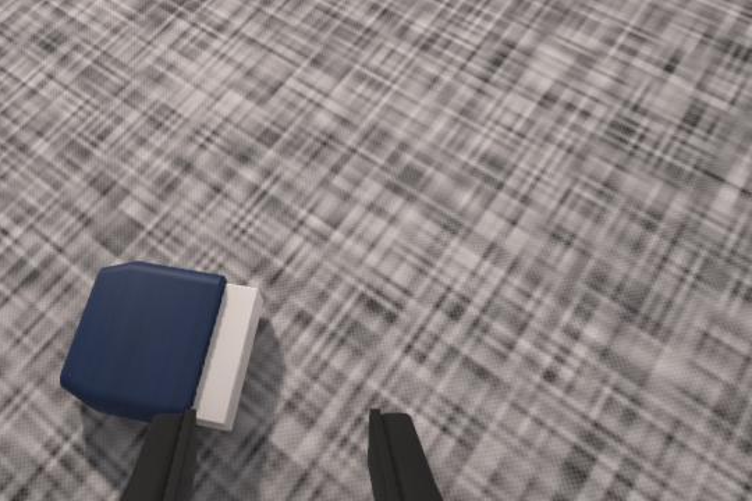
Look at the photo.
alignment offset from the gripper's centerline to the plug - Left by 2.0 cm, up by 1.2 cm.
the plug forward separation from the jaw tips along the tool axis - 0.9 cm.
tool-frame move to the point at (461,53) - Right by 4.0 cm, up by 5.7 cm, forward by 5.8 cm.
the point at (692,308) side-to-side offset from the fingertips - Right by 7.3 cm.
the point at (692,308) distance along gripper axis - 1.3 cm.
the point at (382,148) approach-axis distance ahead of gripper - 4.3 cm.
gripper lateral delta to the point at (382,148) - Right by 2.1 cm.
the point at (382,148) height off gripper centerline, wrist view - Up by 3.8 cm.
